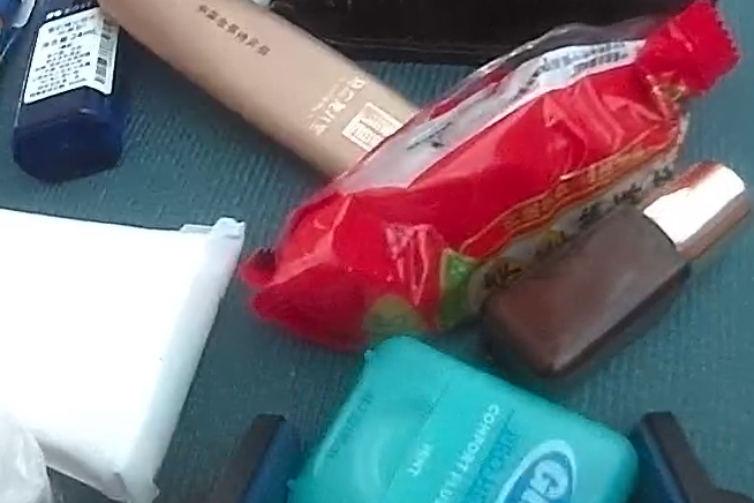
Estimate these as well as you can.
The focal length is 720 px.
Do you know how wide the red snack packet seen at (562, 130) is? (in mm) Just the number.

34

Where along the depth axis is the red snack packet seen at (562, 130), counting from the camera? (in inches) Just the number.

5.1

